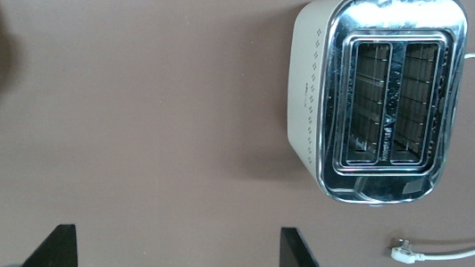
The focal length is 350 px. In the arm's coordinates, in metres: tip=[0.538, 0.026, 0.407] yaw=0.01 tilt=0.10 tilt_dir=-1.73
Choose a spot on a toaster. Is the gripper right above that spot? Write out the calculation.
Toaster: pixel (377, 62)
Spot straight below the gripper: (199, 91)
Gap right in the image ≈ 0.209 m
Gap up in the image ≈ 0.060 m
Image right, in the arm's axes = (cos(yaw), sin(yaw)) = (cos(0.01), sin(0.01)) = (1.000, 0.010)
Image up, in the arm's axes = (-sin(yaw), cos(yaw)) = (-0.010, 1.000)
Move = gap right · image right + gap up · image up = 0.209 · (1.000, 0.010) + 0.060 · (-0.010, 1.000) = (0.208, 0.062) m
New position = tip + move = (0.538, 0.026) + (0.208, 0.062) = (0.746, 0.088) m
Distance to move = √(0.208² + 0.062²) = 0.217 m
Lined up (within 0.02 m)? 0.217 ≥ 0.02, so no
